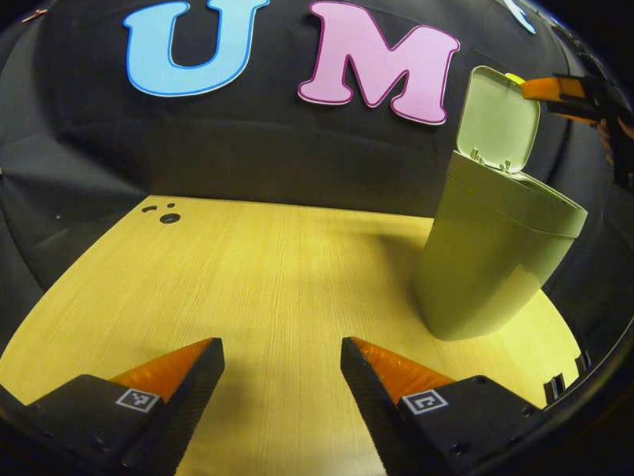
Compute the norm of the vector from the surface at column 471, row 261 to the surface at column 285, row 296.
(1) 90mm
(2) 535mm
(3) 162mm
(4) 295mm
4
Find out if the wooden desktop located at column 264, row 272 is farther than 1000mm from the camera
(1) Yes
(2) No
2
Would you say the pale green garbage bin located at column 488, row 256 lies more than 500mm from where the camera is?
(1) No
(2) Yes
1
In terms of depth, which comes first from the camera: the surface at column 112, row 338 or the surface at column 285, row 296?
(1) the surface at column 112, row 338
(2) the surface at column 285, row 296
1
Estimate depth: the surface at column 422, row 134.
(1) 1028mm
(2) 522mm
2
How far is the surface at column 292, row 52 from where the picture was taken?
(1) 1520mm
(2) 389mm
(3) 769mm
2
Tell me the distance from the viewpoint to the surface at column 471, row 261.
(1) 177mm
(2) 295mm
2
